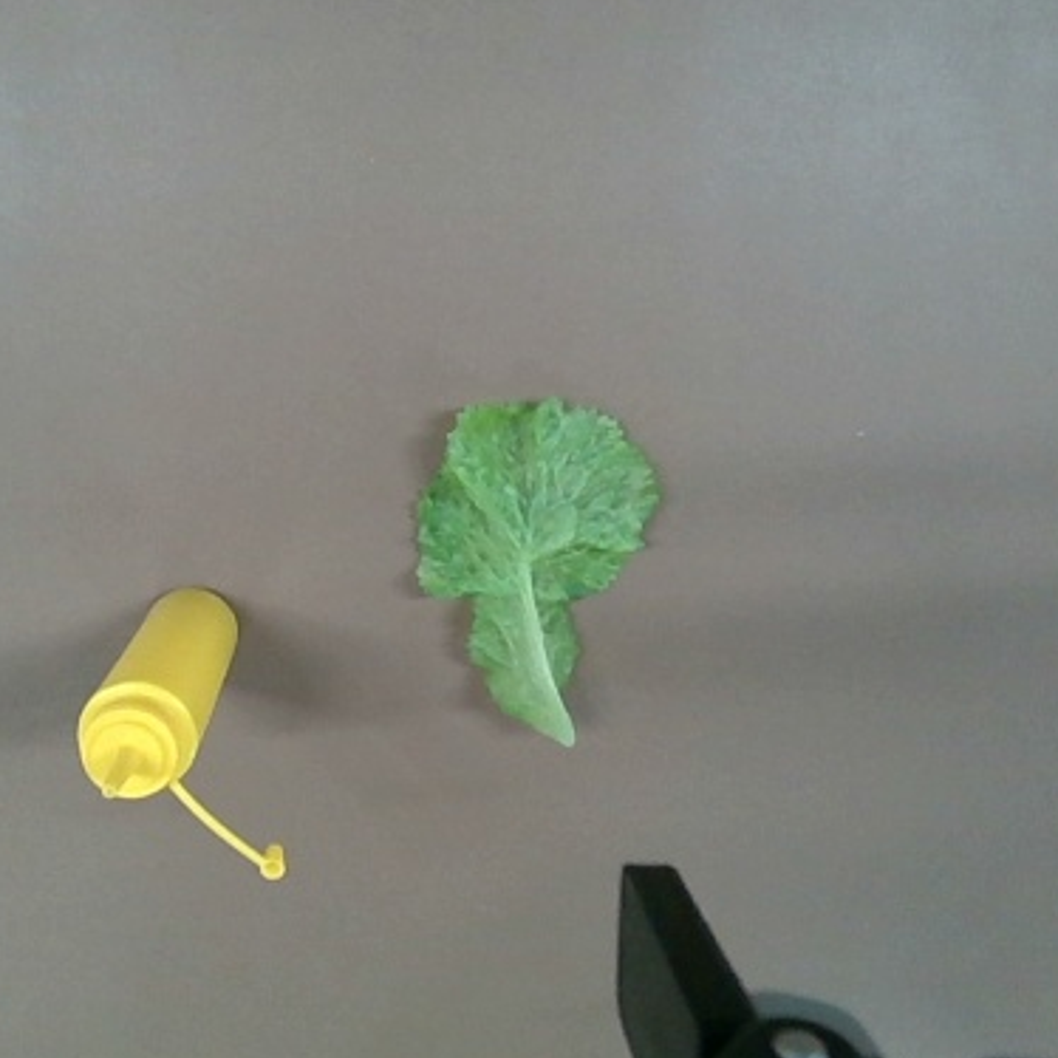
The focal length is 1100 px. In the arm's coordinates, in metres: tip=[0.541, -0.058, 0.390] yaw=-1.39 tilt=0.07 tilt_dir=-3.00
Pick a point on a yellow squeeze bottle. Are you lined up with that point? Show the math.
Yellow squeeze bottle: pixel (162, 691)
Where the gripper would land: (352, 461)
Offset right in the picture ≈ -0.074 m
Offset up in the picture ≈ -0.070 m
Picture right, in the arm's axes = (cos(yaw), sin(yaw)) = (cos(-1.39), sin(-1.39)) = (0.180, -0.984)
Picture up, in the arm's axes = (-sin(yaw), cos(yaw)) = (0.984, 0.180)
Move = offset right * picture right + offset up * picture up = -0.074 * (0.180, -0.984) + (-0.070) * (0.984, 0.180) = (-0.082, 0.060) m
Target = tip + move = (0.541, -0.058) + (-0.082, 0.060) = (0.459, 0.002) m
Length of the move = sqrt((-0.082)^2 + 0.060^2) = 0.102 m
Lined up (within 0.02 m)? 0.102 >= 0.02, so no
